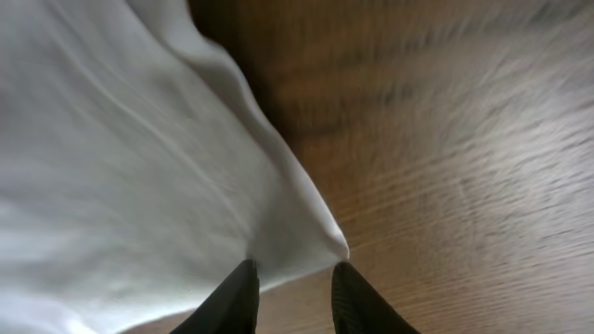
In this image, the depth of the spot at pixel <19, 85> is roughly 3 in.
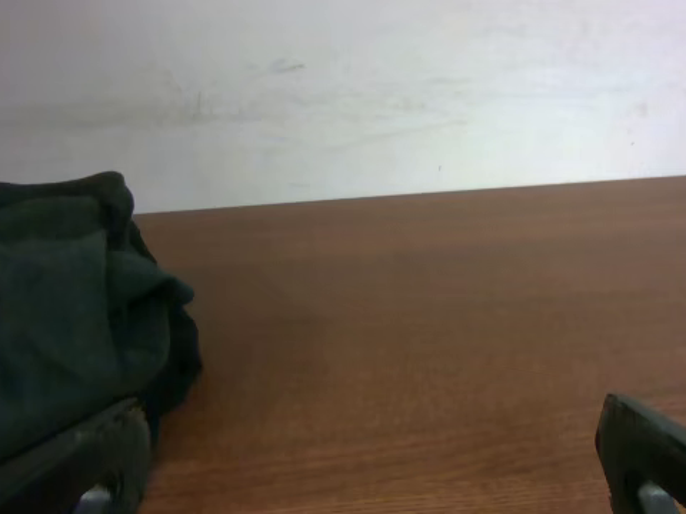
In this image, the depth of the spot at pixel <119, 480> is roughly 3 in.
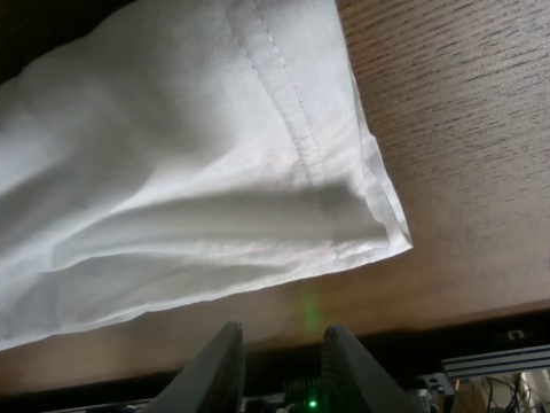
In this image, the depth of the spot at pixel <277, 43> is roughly 4 in.
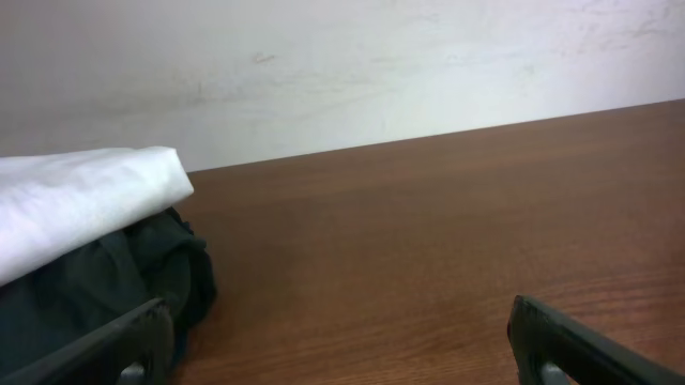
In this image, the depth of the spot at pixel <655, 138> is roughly 21 in.
